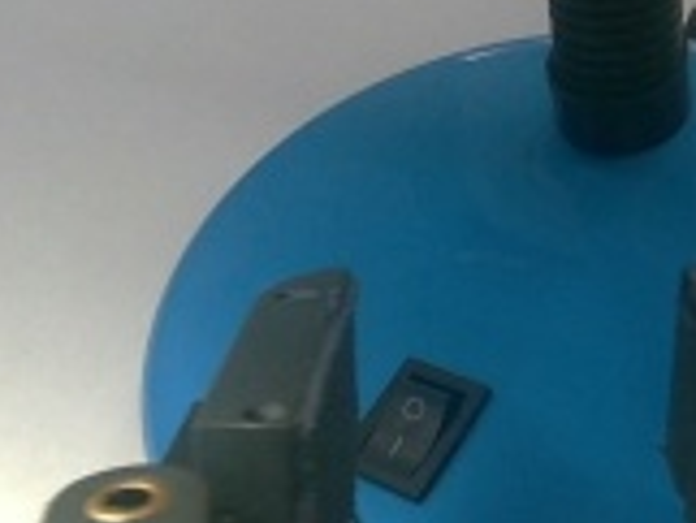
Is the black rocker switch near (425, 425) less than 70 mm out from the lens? No.
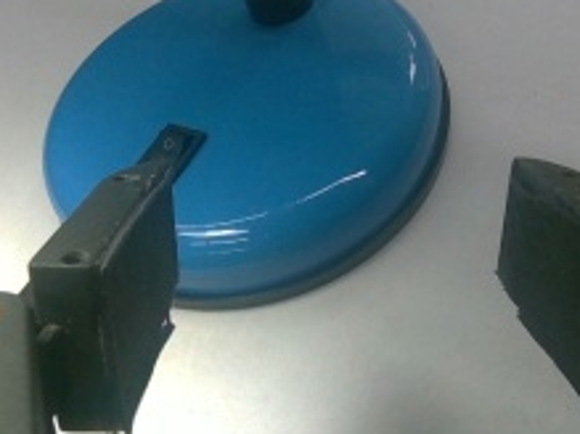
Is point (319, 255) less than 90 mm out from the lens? No.
